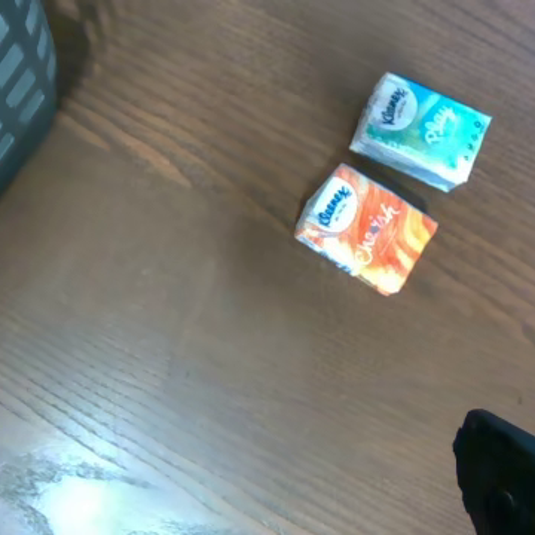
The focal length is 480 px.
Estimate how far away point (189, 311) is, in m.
0.318
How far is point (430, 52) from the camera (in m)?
0.346
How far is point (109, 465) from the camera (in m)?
0.304
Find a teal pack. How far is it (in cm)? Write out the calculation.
Position in the image: (421, 130)
Opposite edges: (365, 108), (476, 158)
Size in pixels = √((476 − 365)² + (158 − 108)²) = 122 px
Physical size ≈ 7.7 cm
Depth = focal length × physical size / size in pixels = 480 × 7.7 / 122 = 30.3 cm
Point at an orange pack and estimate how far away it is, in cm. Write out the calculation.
Position in the image: (367, 228)
Opposite edges: (313, 195), (416, 262)
Size in pixels = √((416 − 313)² + (262 − 195)²) = 123 px
Physical size ≈ 7.6 cm
Depth = focal length × physical size / size in pixels = 480 × 7.6 / 123 = 29.7 cm
